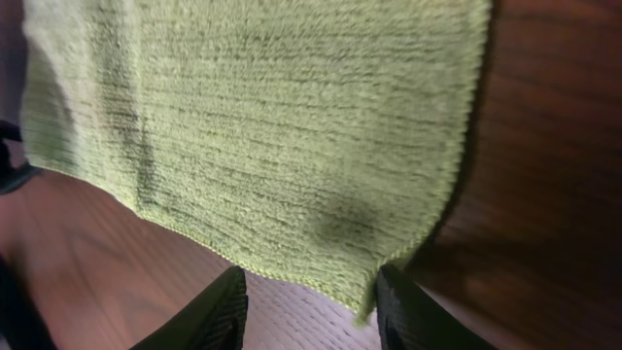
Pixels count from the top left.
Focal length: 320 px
which is deeper the spot at x=587, y=102 or the spot at x=213, y=266 -> The spot at x=213, y=266
how far is the spot at x=469, y=243 from the spot at x=399, y=187 in real life
Report lengths in centimeters. -> 2.4 centimetres
I need to know: is the spot at x=112, y=59 nearer the camera than the spot at x=399, y=187 is? (Y/N) -> N
The spot at x=469, y=243 is how far from the camera (centimeters)? -> 8.6 centimetres
Tell me how far into the scene the spot at x=509, y=95 sits, measured from the camera. Report lengths in centimeters. -> 7.6 centimetres
Is the spot at x=336, y=138 out past 5.1 centimetres from the camera? (Y/N) -> Y
What's the as-the-crow-flies distance from the spot at x=336, y=138 to the spot at x=587, y=102 (centimeters)? -> 6.2 centimetres
